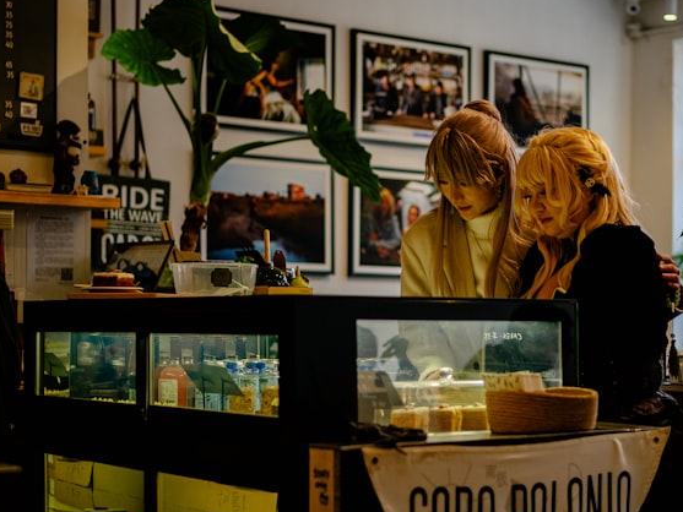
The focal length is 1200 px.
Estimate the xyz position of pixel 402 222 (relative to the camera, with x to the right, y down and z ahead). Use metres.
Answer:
(0.45, -0.25, 8.79)

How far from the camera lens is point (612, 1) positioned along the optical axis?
1011 centimetres

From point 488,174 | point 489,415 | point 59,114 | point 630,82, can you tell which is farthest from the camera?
point 630,82

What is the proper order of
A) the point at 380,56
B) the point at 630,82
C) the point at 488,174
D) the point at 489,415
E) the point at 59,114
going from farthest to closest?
the point at 630,82 → the point at 380,56 → the point at 59,114 → the point at 488,174 → the point at 489,415

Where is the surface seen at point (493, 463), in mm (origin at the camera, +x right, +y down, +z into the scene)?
(320, 437, 2530)

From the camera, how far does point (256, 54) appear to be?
6.29 meters

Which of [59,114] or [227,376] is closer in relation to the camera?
[227,376]

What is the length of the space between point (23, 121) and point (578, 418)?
323cm

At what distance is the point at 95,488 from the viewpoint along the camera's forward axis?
3584 mm

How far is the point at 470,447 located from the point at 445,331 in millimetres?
356

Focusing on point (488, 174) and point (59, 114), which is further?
point (59, 114)

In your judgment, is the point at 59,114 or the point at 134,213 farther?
the point at 134,213

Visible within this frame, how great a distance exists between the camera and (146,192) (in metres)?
7.17

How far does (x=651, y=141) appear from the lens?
10.0 meters

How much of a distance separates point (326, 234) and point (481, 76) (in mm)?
1867

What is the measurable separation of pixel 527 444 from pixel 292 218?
18.9 ft

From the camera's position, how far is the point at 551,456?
103 inches

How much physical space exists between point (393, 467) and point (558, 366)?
2.25 feet

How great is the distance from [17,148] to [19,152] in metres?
0.02

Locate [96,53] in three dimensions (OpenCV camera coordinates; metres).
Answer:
(-1.45, -1.21, 7.24)

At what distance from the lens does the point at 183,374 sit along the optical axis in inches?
122

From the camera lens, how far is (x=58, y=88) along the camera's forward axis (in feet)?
17.4

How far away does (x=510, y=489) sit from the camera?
8.37ft
